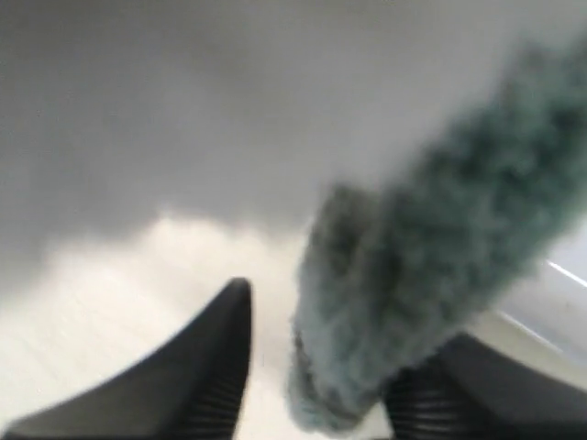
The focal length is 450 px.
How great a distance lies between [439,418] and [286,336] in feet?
0.392

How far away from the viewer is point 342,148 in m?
0.164

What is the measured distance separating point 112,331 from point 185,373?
171mm

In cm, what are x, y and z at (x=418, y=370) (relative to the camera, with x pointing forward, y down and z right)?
(8.0, 3.0, 2.2)

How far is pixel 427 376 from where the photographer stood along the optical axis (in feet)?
0.241

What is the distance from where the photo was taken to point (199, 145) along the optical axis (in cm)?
19.1

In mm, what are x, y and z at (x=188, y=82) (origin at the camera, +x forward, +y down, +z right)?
(189, -50, -44)

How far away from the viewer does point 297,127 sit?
170 millimetres

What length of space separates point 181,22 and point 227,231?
89mm

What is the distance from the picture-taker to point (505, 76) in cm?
14.0

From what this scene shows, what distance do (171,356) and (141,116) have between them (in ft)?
0.485

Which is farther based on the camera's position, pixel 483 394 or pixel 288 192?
pixel 288 192

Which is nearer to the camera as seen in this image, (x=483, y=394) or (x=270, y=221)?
(x=483, y=394)

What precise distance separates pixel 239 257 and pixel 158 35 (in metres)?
0.100

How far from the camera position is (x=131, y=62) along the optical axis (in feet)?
0.658

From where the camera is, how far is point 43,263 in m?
0.238

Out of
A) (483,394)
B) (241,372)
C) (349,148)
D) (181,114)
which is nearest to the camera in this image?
(483,394)

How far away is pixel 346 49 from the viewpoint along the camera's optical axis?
0.524 feet

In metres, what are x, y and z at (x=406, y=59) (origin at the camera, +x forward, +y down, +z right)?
(0.152, -0.048, 0.038)

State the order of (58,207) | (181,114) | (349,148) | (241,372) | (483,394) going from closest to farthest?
(483,394) < (241,372) < (349,148) < (181,114) < (58,207)

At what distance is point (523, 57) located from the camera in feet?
0.450

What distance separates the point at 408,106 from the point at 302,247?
0.214 feet

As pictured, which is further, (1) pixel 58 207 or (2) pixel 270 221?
(1) pixel 58 207
